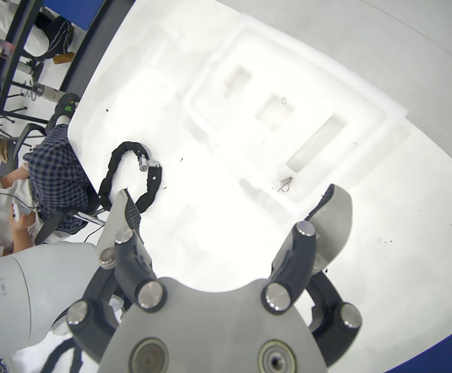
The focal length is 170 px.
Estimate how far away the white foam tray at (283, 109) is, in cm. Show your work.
Actual size ≈ 22.9 cm
Edge pixels: (245, 178), (327, 57)
Size in the image = √((327 − 245)² + (178 − 57)²) = 146 px
Depth = focal length × actual size ÷ size in the image = 170 × 22.9 ÷ 146 = 26.7 cm
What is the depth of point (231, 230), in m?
0.337
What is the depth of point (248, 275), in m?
0.323
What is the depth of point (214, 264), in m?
0.353
